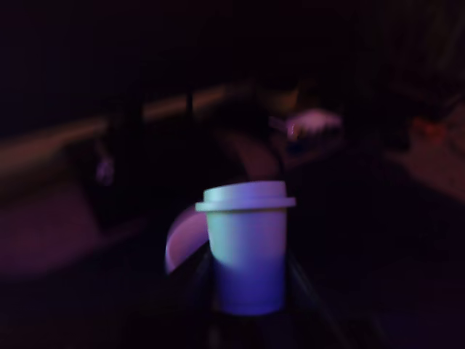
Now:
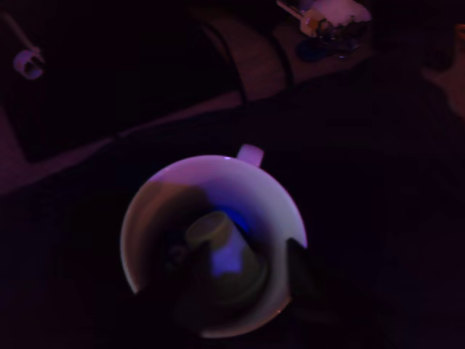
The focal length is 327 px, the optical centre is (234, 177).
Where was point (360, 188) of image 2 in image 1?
[339, 236]
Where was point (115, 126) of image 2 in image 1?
[158, 205]
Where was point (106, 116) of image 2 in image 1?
[153, 199]
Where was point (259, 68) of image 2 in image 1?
[258, 162]
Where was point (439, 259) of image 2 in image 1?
[409, 284]
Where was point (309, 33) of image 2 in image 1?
[293, 139]
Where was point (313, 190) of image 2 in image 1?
[302, 238]
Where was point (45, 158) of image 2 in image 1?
[112, 226]
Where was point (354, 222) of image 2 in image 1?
[336, 259]
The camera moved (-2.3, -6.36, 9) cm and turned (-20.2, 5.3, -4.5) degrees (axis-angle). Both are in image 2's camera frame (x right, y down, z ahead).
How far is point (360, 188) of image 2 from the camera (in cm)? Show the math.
In image 1: (339, 236)
Lens distortion: small
Without the rotation = (339, 236) rotated by (20.2, -5.3, 4.5) degrees = (306, 126)
Shift in y = 126 - 188 = -62 px
Pixels from centre = 126 - 177 = -51 px
Depth = (focal length * move down - pixels from centre * move ahead) / shift = (327 * (-6.36) - (-51) * 9) / (-62) = (-2079.72 - (-459)) / (-62) = -1620.72 / (-62) = 26.1 cm
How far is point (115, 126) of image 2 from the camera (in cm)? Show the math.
In image 1: (158, 205)
Lens distortion: small
Without the rotation = (158, 205) rotated by (20.2, -5.3, 4.5) degrees = (124, 79)
Shift in y = 79 - 126 = -47 px
Pixels from centre = 79 - 177 = -98 px
Depth = (focal length * move down - pixels from centre * move ahead) / shift = (327 * (-6.36) - (-98) * 9) / (-47) = (-2079.72 - (-882)) / (-47) = -1197.72 / (-47) = 25.5 cm
